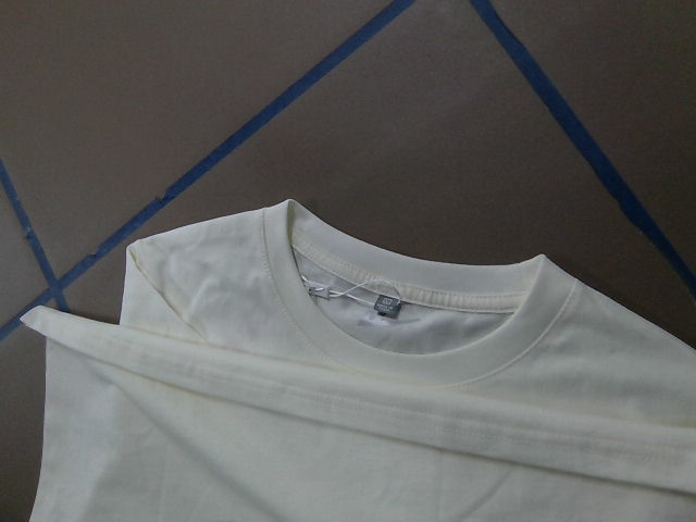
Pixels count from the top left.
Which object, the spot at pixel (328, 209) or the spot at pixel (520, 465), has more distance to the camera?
spot at pixel (328, 209)
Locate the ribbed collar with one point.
(436, 358)
